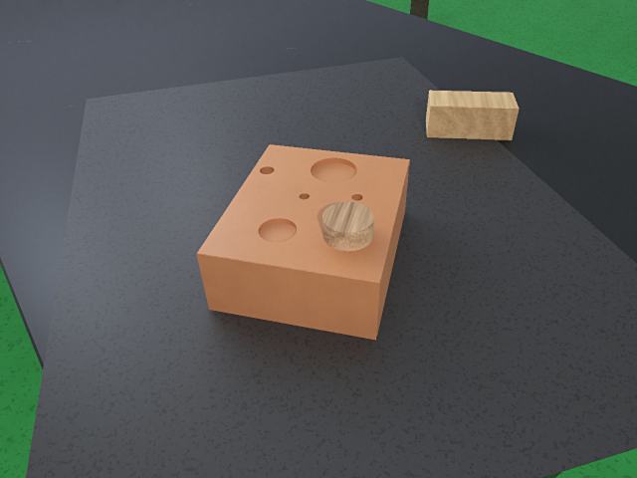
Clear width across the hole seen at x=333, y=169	3.8 centimetres
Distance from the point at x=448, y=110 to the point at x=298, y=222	26.7 centimetres
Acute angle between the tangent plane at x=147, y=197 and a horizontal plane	0 degrees
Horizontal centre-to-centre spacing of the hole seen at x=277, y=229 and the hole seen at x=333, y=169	8.8 centimetres
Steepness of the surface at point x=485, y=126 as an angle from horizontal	90 degrees
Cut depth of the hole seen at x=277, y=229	0.4 centimetres
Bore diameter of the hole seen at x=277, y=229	2.7 centimetres
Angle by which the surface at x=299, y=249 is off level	0 degrees
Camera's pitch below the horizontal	39 degrees
